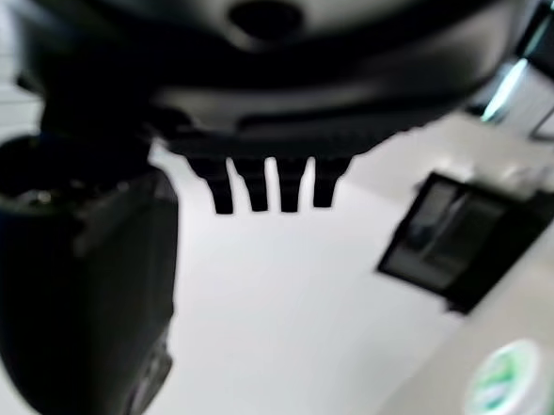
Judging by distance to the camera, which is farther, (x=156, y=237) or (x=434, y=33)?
(x=156, y=237)

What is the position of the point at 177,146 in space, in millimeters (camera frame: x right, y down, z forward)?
(-23, -14, 68)

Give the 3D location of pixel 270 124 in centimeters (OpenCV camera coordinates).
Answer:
(-0.1, -1.7, 6.1)

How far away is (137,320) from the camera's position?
0.239ft

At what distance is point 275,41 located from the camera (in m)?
0.049

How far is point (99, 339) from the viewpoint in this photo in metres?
0.064

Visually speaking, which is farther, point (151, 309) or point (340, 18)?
point (151, 309)

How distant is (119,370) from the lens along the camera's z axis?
0.070m

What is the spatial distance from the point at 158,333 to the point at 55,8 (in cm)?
7.7

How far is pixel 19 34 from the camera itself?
49 millimetres

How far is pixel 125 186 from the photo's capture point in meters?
0.060

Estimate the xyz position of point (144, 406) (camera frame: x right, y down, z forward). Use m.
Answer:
(-0.040, 0.060, 0.084)

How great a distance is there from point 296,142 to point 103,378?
7.2 centimetres

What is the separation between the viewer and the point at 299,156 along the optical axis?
75 mm

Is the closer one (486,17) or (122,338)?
(486,17)

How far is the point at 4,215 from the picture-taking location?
0.164 ft

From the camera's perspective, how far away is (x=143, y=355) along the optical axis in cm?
7.8

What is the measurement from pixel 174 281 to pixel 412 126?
7.8 cm

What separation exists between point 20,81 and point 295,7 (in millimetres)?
63

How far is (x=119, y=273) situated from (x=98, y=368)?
23mm

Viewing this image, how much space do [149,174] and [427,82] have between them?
0.205 ft
